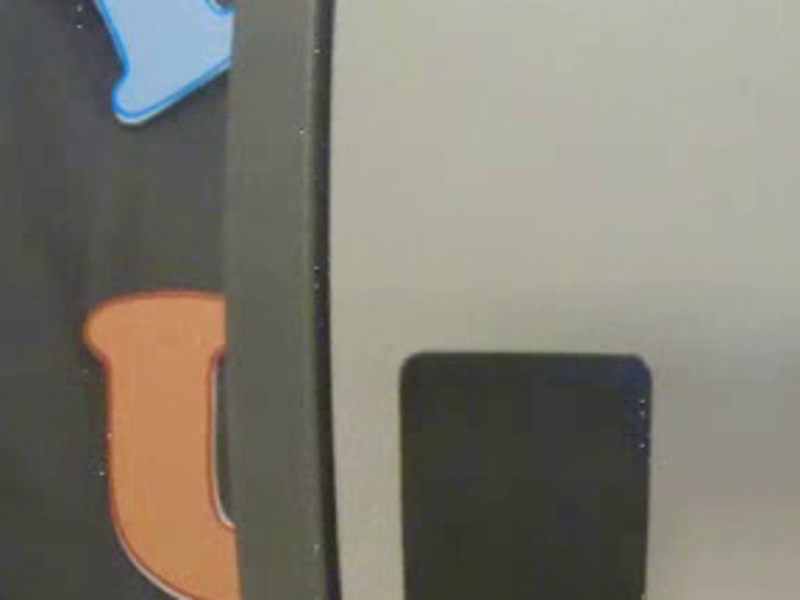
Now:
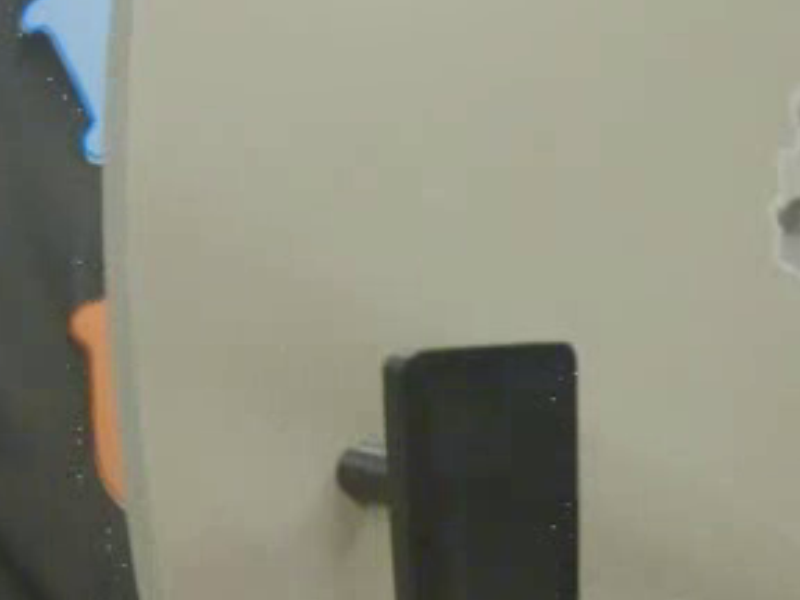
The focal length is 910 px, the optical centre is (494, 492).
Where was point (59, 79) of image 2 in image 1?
[88, 20]
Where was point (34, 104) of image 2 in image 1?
[54, 51]
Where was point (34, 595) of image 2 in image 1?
out of view
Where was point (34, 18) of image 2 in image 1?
out of view
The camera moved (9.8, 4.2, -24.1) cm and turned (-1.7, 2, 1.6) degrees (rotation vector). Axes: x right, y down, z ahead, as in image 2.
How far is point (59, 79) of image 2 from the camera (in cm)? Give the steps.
Match in image 1: (88, 20)
Lens distortion: too large to triangulate
Estimated depth ≈ 93.1 cm
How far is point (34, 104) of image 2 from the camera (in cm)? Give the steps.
Match in image 1: (54, 51)
Lens distortion: too large to triangulate
Estimated depth ≈ 93.4 cm
